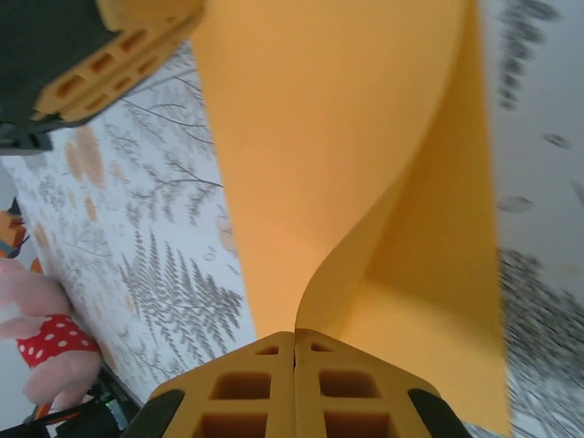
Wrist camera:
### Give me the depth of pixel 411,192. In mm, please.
~92 mm

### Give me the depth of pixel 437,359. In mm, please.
~101 mm

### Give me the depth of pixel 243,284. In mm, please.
~161 mm

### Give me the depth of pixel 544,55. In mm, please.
~66 mm

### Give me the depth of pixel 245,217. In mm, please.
~145 mm

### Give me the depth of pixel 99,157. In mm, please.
~236 mm

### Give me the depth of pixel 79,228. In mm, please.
~325 mm

